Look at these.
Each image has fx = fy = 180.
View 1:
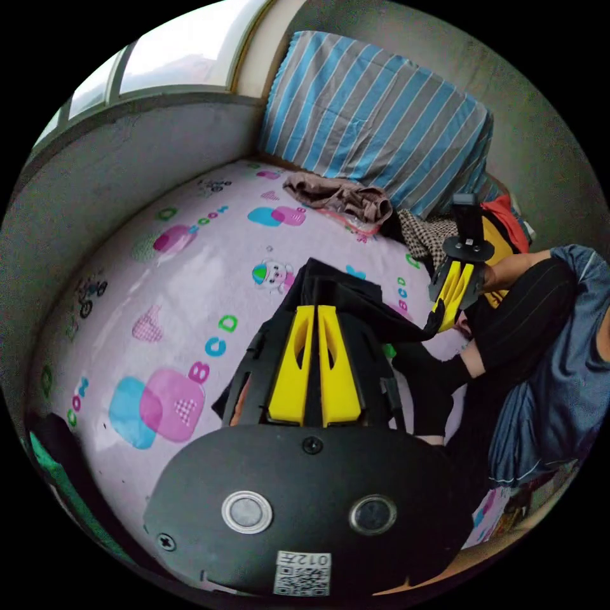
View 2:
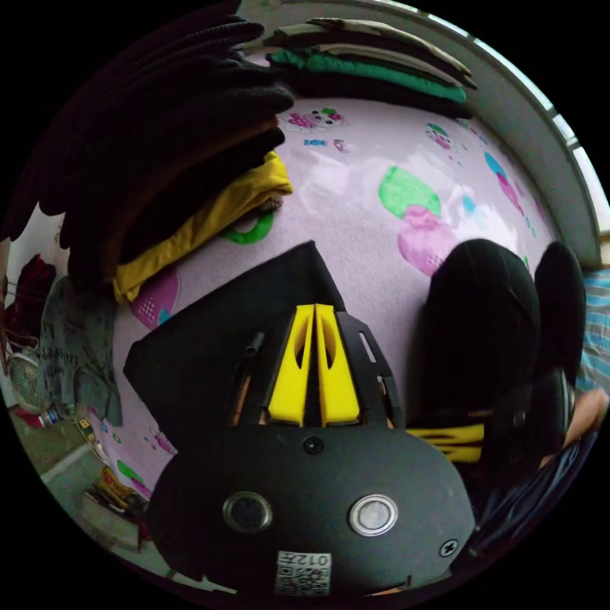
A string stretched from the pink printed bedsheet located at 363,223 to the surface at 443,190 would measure 0.20 m.
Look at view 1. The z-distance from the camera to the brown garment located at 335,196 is 0.65 m.
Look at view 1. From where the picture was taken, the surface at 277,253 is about 0.50 m away.
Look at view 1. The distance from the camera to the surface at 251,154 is 0.88 m.
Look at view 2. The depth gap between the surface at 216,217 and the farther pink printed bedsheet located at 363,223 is 0.05 m.
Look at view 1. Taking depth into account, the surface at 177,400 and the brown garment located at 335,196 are 0.83 m apart.
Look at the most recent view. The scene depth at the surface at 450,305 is 0.17 m.
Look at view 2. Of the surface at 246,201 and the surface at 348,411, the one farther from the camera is the surface at 246,201.
